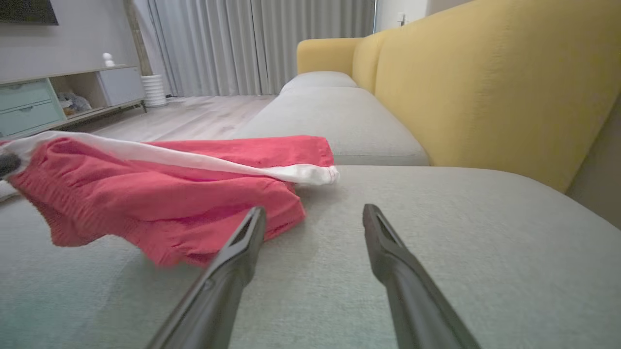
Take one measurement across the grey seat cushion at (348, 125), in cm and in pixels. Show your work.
Physical span ≈ 49.3 cm
Opposite edges: (246, 124), (404, 126)
Apparent span = √((404 − 246)² + (126 − 124)²) = 158 px
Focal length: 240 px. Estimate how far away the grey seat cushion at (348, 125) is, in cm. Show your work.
Distance = focal length × physical span / apparent span = 240 × 49.3 / 158 = 74.9 cm
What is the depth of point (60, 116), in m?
1.728
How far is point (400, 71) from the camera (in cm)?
94.8
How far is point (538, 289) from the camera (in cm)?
19.6
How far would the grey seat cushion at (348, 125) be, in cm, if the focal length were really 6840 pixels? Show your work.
Distance = focal length × physical span / apparent span = 6840 × 49.3 / 158 = 2134.3 cm
